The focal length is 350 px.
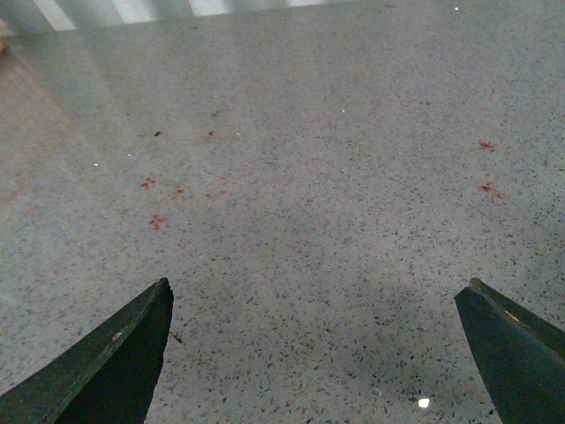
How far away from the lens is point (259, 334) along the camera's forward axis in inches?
8.39

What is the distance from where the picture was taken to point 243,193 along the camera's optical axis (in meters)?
0.290

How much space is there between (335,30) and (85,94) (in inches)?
13.25

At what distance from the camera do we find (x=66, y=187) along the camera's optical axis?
1.122 ft

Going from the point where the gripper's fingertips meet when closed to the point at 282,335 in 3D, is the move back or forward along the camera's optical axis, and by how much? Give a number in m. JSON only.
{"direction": "forward", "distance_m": 0.108}

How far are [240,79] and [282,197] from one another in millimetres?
199

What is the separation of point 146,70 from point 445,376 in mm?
485

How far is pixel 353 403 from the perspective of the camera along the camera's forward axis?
0.181 meters

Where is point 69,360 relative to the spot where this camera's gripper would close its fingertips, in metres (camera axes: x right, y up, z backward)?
(-0.050, -0.006, 0.034)

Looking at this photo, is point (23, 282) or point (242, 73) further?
point (242, 73)

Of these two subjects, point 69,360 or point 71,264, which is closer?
point 69,360

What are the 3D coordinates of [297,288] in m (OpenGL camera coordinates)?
(0.010, -0.046, -0.227)

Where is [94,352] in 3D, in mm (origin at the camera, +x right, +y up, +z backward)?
(-37, -27, -69)

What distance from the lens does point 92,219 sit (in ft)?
1.004

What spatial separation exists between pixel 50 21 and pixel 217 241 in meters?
0.645

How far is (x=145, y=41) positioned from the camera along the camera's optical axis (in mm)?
536

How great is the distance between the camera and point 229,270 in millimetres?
245

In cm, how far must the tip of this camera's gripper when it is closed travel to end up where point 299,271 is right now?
13.4

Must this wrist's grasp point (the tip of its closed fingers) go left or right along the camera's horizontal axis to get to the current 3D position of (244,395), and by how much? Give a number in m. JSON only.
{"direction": "left", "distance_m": 0.029}

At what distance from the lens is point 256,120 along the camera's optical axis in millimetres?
351

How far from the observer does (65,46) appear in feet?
1.931

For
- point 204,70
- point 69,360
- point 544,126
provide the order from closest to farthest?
point 69,360 < point 544,126 < point 204,70

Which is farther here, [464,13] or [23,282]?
[464,13]

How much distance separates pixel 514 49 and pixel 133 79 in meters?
0.441

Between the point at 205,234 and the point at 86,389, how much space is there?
8.25 inches

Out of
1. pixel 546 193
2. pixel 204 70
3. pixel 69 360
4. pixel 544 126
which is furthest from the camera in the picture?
pixel 204 70

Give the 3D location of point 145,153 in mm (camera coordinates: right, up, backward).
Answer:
(-137, 64, -352)
